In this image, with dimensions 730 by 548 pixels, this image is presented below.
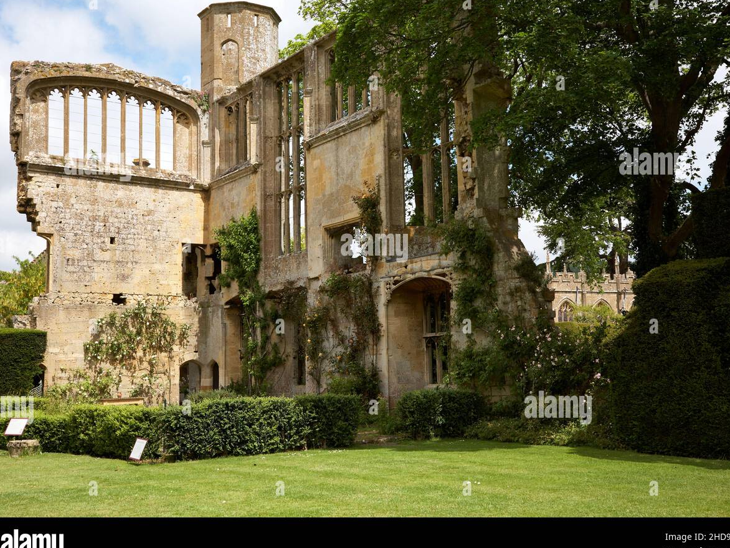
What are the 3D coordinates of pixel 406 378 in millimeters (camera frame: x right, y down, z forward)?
(963, 2430, 17580)

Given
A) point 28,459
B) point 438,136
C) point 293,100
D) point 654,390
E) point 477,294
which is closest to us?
point 654,390

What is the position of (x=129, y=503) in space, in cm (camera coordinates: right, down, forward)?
(-230, 224, 743)

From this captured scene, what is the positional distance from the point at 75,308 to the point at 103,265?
5.54ft

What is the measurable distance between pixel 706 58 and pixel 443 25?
510cm

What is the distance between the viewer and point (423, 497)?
7.32 m

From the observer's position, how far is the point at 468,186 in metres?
15.5

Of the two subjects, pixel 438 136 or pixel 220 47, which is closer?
pixel 438 136

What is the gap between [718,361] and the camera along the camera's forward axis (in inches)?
388

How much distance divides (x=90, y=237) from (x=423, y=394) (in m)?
14.6

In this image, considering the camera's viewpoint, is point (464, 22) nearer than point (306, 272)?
Yes

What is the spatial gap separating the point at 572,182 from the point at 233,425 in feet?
29.9

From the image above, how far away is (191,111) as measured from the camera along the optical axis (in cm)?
2632

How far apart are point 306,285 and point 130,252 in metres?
7.12

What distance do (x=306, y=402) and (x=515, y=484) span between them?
5043mm

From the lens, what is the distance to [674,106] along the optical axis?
14673 mm

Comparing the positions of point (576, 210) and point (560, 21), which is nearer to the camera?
point (560, 21)

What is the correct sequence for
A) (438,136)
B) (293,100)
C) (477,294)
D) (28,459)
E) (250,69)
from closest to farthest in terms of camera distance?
(28,459), (477,294), (438,136), (293,100), (250,69)

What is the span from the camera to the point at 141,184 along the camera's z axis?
980 inches

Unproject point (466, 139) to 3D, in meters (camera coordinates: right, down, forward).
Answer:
(2.11, -2.79, 15.78)

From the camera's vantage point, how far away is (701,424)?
387 inches

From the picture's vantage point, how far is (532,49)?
1190 centimetres

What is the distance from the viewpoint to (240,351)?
79.0 ft
